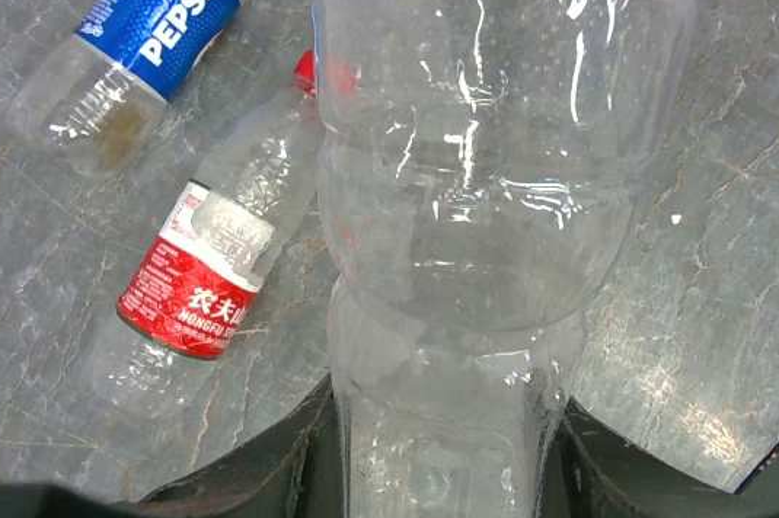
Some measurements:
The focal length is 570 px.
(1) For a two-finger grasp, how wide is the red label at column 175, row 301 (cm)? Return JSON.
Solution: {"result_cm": 6}
